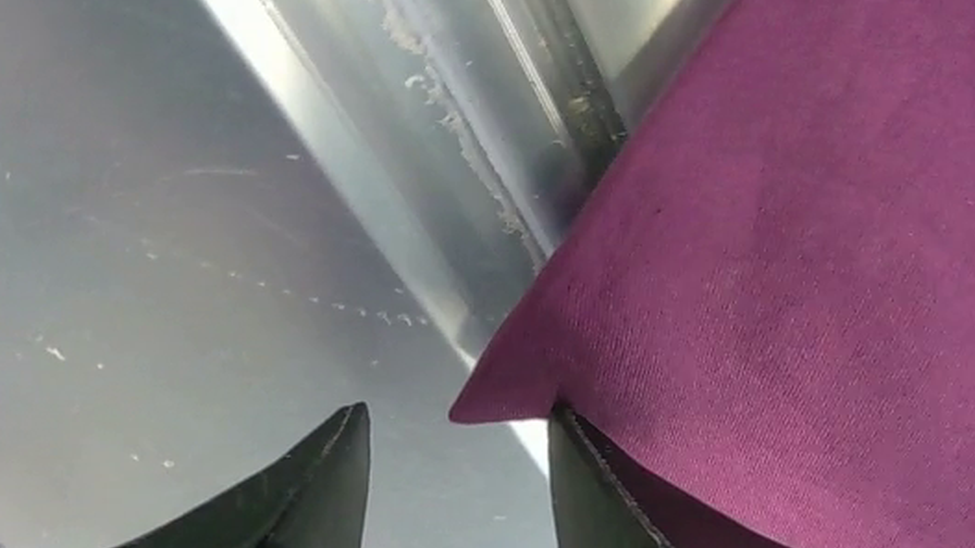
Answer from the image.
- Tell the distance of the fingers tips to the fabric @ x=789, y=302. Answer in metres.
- 0.067 m
